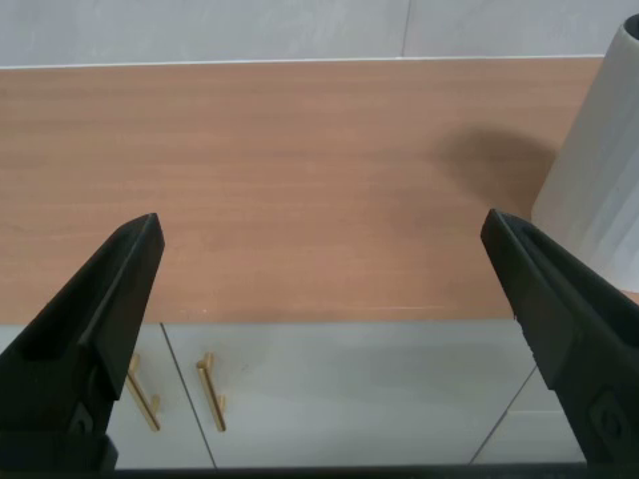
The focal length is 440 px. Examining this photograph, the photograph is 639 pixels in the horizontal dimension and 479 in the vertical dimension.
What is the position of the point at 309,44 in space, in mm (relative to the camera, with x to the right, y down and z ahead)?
(-18, -358, 794)

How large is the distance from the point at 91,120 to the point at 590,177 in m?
0.636

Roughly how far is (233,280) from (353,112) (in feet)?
1.170

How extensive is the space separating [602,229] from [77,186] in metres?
0.551

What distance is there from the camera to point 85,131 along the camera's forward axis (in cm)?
60.6

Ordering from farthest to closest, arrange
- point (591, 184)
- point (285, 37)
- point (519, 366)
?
point (285, 37) → point (519, 366) → point (591, 184)

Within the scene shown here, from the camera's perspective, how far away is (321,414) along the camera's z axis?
1.791 feet

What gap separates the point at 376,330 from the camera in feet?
1.297

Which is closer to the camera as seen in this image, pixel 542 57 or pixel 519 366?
pixel 519 366

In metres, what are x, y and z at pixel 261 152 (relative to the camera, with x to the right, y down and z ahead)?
(-0.076, -0.115, 0.566)

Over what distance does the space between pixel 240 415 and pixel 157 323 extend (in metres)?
0.225

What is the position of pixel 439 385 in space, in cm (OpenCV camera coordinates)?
(13.7, 16.6, 49.5)

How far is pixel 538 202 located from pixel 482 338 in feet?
0.493

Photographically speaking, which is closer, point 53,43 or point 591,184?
point 591,184

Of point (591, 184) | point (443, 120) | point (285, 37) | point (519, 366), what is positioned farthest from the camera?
point (285, 37)

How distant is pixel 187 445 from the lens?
0.623 m

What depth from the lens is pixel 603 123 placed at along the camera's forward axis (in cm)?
34.6

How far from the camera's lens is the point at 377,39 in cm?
79.5

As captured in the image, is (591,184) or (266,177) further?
(266,177)

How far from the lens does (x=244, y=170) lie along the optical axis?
53.6cm

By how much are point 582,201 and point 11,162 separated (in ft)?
2.157

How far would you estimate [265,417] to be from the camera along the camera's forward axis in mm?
547

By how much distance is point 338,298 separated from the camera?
39.3 cm
